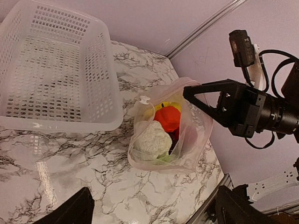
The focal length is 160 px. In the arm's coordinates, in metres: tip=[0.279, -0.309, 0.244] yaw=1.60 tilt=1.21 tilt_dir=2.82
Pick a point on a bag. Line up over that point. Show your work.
Bag: at (196, 135)
Where the gripper would land: (68, 201)
Error right in the picture: about 0.124 m
Error up in the picture: about 0.107 m
Picture right, in the arm's axes = (cos(yaw), sin(yaw)) = (cos(1.60), sin(1.60)) = (-0.029, 1.000)
Picture up, in the arm's axes = (-sin(yaw), cos(yaw)) = (-1.000, -0.029)
Move = error right * picture right + error up * picture up = 0.124 * (-0.029, 1.000) + 0.107 * (-1.000, -0.029) = (-0.111, 0.121) m
New position = tip + move = (0.279, -0.309) + (-0.111, 0.121) = (0.168, -0.188) m
Length of the move = sqrt((-0.111)^2 + 0.121^2) = 0.164 m
Lined up to begin with (within 0.02 m)? 0.164 >= 0.02, so no
